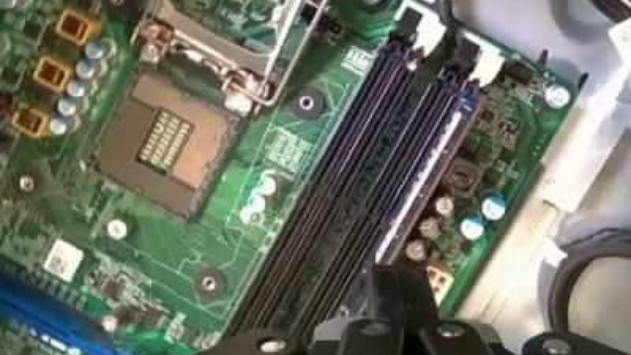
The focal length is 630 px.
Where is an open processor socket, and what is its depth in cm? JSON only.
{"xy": [171, 142], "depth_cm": 21.9}
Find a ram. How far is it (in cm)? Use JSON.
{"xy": [434, 158], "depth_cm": 19.6}
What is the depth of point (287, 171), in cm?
21.8
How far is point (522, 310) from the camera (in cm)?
23.7
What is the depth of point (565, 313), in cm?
23.4
